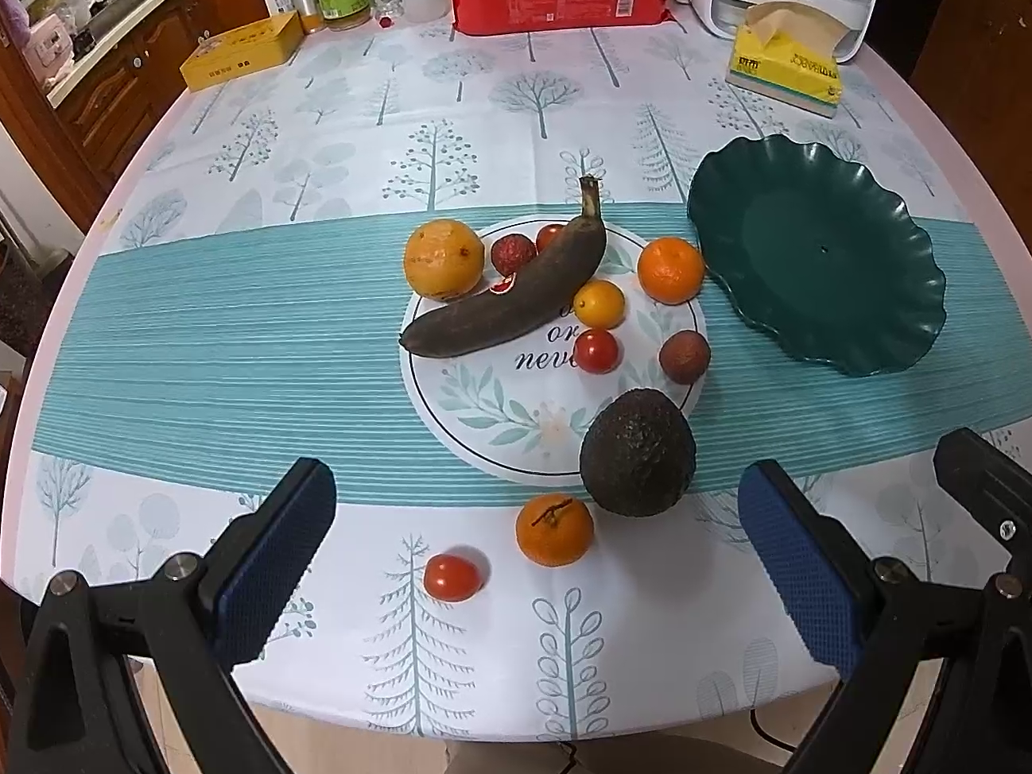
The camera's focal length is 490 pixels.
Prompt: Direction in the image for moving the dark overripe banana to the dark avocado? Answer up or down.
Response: down

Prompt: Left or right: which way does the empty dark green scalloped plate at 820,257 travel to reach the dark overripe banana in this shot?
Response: left

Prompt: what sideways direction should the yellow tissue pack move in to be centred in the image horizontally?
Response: left

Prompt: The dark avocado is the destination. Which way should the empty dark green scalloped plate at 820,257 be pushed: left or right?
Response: left

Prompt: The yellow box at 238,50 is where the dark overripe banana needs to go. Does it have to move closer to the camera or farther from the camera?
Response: farther

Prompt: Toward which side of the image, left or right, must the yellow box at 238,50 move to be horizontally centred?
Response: right

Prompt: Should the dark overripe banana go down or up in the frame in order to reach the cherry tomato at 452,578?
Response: down

